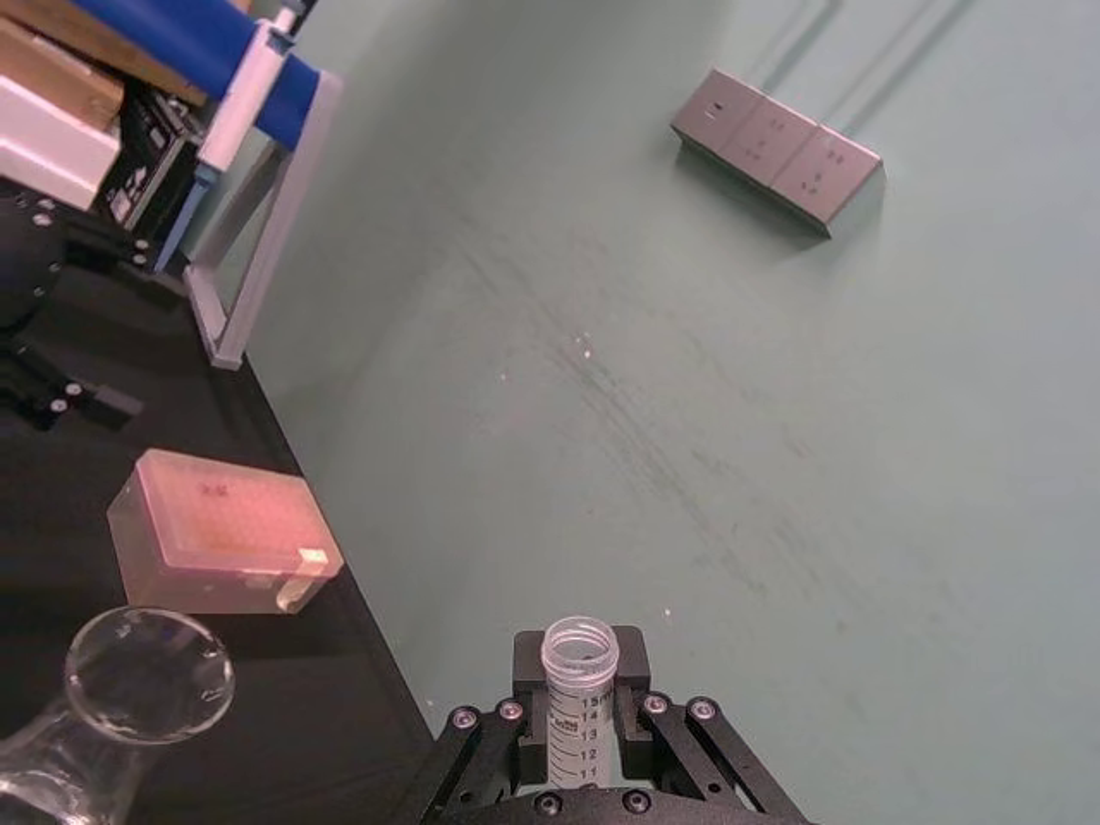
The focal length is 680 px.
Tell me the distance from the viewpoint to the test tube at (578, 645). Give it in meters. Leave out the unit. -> 0.150
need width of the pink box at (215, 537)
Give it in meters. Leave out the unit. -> 0.092
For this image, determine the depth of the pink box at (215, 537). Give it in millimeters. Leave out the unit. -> 383
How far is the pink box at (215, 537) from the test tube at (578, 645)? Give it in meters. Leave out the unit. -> 0.304
